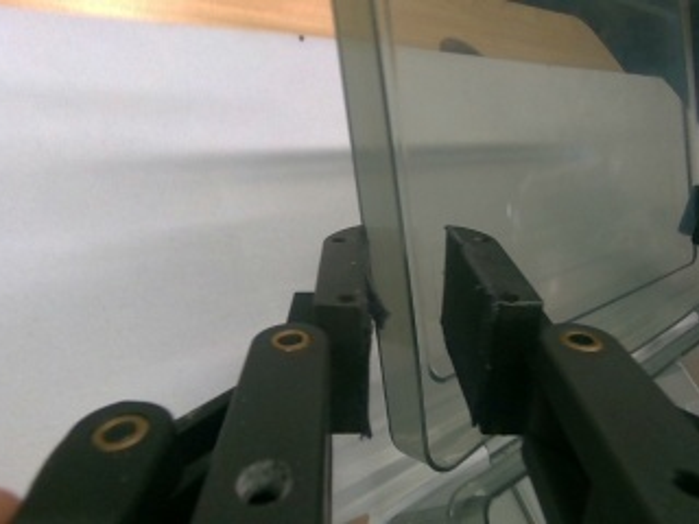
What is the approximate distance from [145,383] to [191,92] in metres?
0.10

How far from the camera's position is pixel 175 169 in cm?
14.6

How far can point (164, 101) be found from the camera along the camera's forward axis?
157 millimetres

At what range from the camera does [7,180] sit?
0.12m

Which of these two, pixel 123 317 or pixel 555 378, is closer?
pixel 555 378

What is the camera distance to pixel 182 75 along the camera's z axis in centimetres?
16.6

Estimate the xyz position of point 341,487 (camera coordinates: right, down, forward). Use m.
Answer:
(-0.002, 0.058, 0.121)

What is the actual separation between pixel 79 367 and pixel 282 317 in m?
0.05

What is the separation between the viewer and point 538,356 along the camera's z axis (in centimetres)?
7.3

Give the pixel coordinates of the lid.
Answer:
[538,164]

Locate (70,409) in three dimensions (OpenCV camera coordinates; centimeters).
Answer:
(-6.1, 3.2, 10.4)

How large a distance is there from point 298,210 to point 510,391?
10.0cm

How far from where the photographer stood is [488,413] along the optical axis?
8.2 centimetres

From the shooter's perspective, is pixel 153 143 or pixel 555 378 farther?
pixel 153 143

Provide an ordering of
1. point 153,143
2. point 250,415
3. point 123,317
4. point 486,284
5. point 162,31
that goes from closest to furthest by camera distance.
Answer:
1. point 250,415
2. point 486,284
3. point 123,317
4. point 153,143
5. point 162,31

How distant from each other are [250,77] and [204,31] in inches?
1.00

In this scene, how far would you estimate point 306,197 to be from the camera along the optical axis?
16.5 cm

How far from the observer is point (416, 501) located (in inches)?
5.05
